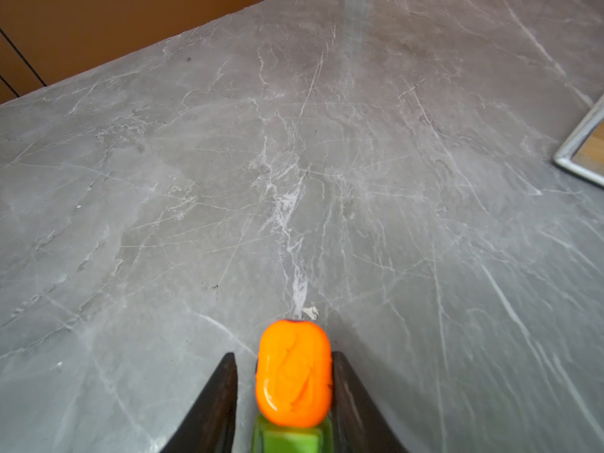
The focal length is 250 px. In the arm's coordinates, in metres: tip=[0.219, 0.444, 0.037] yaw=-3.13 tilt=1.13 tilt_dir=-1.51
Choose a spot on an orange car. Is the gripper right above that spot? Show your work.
Orange car: at (293, 376)
Spot straight below the gripper: (279, 364)
Error right in the image ~ 0.006 m
Error up in the image ~ -0.006 m
Image right, in the arm's axes = (cos(yaw), sin(yaw)) = (cos(-3.13), sin(-3.13)) = (-1.000, -0.012)
Image up, in the arm's axes = (-sin(yaw), cos(yaw)) = (0.012, -1.000)
Move = error right * image right + error up * image up = 0.006 * (-1.000, -0.012) + (-0.006) * (0.012, -1.000) = (-0.006, 0.006) m
New position = tip + move = (0.219, 0.444) + (-0.006, 0.006) = (0.213, 0.450) m
Distance to move = sqrt((-0.006)**2 + 0.006**2) = 0.008 m
Lined up (within 0.02 m)? 0.008 < 0.02, so yes
